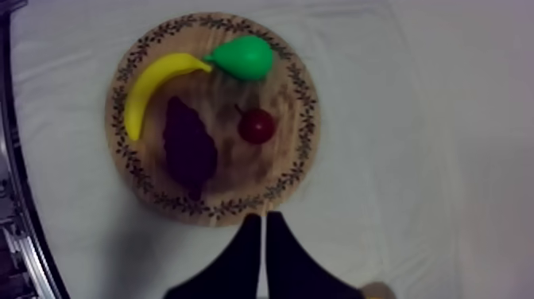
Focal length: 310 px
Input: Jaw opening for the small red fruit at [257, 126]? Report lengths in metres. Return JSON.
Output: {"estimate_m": 0.048}
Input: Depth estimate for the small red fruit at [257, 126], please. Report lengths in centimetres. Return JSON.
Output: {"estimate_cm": 39.4}
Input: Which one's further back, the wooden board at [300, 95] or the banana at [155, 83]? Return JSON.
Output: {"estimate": "wooden board"}
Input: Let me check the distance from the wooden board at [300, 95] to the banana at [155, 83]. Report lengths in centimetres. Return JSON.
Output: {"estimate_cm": 20.8}
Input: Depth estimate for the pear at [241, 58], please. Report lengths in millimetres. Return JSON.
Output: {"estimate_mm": 383}
